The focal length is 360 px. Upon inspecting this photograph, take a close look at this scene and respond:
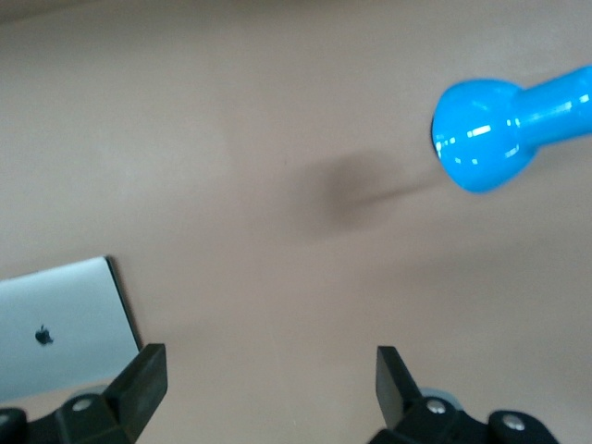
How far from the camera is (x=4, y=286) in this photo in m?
0.609

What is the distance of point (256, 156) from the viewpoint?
1.926ft

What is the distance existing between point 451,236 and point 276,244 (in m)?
0.298

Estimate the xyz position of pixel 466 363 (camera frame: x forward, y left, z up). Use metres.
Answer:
(0.634, -0.301, -0.249)

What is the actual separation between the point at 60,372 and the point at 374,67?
75.0 cm

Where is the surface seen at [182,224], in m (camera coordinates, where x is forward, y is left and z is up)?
(0.602, 0.195, -0.001)

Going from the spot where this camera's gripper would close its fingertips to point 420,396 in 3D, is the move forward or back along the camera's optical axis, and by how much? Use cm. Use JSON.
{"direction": "back", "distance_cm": 4.9}

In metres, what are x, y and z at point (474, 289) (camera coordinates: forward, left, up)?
(0.616, -0.304, -0.115)

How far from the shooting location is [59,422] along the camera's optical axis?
98 mm

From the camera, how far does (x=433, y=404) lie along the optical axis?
104 mm

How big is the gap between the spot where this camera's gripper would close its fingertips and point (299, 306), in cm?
46.5

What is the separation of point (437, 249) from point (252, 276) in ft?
1.045

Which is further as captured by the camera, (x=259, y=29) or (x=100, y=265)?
(x=100, y=265)

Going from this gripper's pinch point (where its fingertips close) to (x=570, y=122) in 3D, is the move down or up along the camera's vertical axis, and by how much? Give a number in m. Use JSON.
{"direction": "up", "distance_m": 0.141}

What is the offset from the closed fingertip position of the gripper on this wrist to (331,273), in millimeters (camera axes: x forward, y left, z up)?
(449, -68, -26)

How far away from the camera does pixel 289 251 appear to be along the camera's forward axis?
60.8cm

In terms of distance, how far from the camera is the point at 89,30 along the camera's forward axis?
22.13 inches

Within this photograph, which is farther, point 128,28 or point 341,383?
point 341,383

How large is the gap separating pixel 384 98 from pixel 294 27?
181mm

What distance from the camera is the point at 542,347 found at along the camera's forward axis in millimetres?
630

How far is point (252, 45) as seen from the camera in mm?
564

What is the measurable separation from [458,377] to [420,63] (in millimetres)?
545

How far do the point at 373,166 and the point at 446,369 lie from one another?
1.267 feet

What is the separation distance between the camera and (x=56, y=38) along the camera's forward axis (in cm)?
56.4

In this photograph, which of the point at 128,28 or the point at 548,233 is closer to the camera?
the point at 128,28
